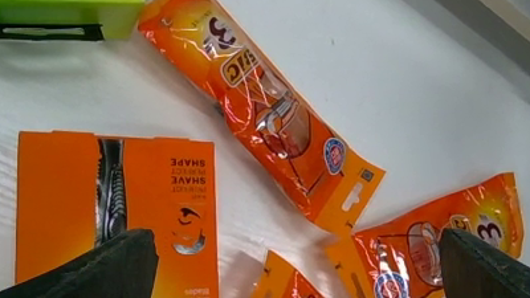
The orange foil packet at [386, 262] sits 21.2 centimetres from the gripper's fingertips.
Measured sideways from the fingers, the position of the orange box at [89, 188] is 10.7 centimetres left.
In this image, the depth of the orange box at [89, 188] is roughly 25.7 centimetres.
